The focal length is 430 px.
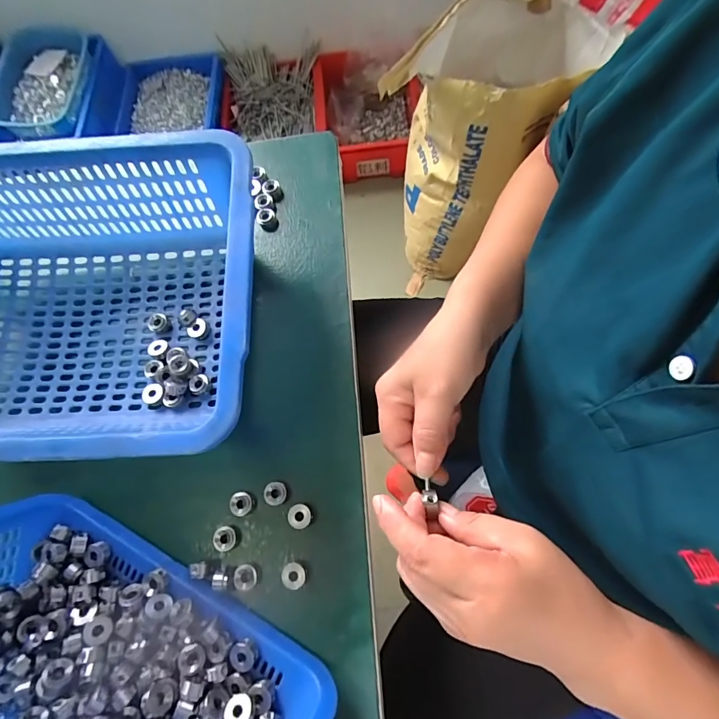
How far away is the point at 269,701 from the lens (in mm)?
317

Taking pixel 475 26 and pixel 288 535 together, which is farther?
pixel 475 26

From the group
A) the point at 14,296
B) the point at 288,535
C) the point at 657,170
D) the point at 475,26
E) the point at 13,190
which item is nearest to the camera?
the point at 657,170

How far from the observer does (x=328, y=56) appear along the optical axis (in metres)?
1.480

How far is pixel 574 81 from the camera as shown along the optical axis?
2.432ft

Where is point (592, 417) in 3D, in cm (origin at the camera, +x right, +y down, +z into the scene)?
(13.0, 3.2, 23.9)

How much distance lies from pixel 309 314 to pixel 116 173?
215 mm

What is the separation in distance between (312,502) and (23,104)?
68.37 inches

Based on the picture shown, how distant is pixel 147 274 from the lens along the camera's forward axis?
1.513 feet

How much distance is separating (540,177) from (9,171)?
0.471 meters

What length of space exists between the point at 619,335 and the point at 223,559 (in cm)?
34.6

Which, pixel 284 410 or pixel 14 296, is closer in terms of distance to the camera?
pixel 284 410

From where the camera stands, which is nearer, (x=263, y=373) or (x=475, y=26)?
(x=263, y=373)

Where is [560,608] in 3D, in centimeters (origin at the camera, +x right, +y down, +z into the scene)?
(10.7, 13.2, 22.6)

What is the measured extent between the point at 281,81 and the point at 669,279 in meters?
1.549

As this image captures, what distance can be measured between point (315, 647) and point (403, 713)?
23.5 cm

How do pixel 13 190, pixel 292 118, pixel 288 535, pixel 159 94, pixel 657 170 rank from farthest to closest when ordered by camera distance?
pixel 159 94 → pixel 292 118 → pixel 13 190 → pixel 288 535 → pixel 657 170

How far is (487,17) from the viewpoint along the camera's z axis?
0.817 metres

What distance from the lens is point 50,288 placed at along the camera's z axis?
18.20 inches

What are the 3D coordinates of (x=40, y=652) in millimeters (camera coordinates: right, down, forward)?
(-246, 225, 328)

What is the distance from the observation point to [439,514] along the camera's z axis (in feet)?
0.936

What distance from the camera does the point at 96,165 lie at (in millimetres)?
379

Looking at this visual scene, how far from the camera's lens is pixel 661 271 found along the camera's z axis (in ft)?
0.675
